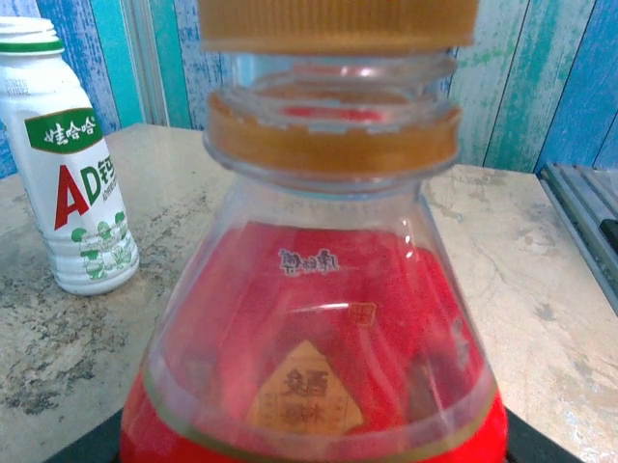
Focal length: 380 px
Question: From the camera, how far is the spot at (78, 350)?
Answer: 26.4 centimetres

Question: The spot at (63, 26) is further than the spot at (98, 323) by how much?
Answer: 27.5 centimetres

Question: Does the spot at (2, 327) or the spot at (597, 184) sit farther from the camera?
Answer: the spot at (597, 184)

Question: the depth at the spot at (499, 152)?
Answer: 62.6 centimetres

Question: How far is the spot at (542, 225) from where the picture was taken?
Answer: 43.9 centimetres

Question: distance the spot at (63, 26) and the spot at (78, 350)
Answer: 53.6 centimetres

